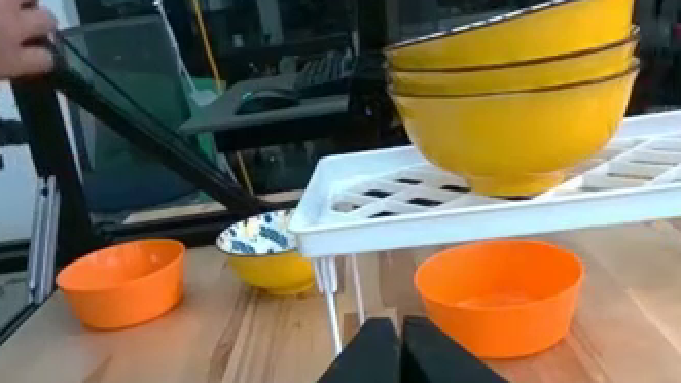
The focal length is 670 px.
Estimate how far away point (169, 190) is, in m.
0.883
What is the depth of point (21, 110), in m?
0.737
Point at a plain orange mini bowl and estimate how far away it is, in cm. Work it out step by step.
Position in the image: (128, 293)
Endpoints: (67, 298), (181, 272)
Size in pixels = √((181 - 67)² + (298 - 272)²) = 117 px
Actual size ≈ 10.2 cm
Distance from the camera = focal length × actual size / size in pixels = 670 × 10.2 / 117 = 58.4 cm
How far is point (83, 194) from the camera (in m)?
0.773
